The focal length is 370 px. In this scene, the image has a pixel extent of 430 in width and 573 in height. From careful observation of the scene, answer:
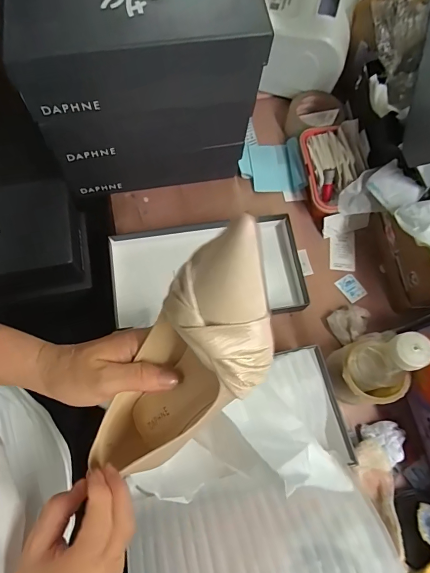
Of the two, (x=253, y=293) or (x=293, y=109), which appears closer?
(x=253, y=293)

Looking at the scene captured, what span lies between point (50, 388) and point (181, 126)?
1.372 feet

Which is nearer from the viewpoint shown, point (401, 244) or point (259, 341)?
point (259, 341)

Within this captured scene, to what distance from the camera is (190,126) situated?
1.782 feet

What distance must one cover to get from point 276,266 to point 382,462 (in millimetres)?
323

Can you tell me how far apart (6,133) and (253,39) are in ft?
4.75

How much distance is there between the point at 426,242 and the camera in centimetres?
50.7

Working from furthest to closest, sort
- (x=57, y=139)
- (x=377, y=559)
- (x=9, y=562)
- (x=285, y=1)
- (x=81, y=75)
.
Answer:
(x=285, y=1) > (x=57, y=139) > (x=81, y=75) > (x=377, y=559) > (x=9, y=562)

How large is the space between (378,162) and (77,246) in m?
0.50

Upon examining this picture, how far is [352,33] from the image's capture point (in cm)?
67.1

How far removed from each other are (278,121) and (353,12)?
19.3 centimetres

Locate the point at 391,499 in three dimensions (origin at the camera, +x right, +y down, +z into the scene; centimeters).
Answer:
(22.7, 27.8, 48.3)

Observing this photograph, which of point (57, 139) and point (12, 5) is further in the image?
point (57, 139)

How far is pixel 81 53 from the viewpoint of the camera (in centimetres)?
40.6

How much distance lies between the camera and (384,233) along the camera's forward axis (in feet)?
2.08

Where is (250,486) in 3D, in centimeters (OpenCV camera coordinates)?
(4.3, 24.9, 44.6)

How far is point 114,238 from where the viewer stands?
0.60 m

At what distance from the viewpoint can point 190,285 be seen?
0.656 feet

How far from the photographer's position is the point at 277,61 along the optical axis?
0.68 m

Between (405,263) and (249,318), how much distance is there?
0.48 meters

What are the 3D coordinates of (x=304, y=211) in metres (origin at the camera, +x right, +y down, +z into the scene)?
(0.157, -0.132, 0.682)

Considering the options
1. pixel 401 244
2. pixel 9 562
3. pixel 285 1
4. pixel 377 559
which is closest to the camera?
pixel 9 562

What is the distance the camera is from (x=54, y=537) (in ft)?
0.83
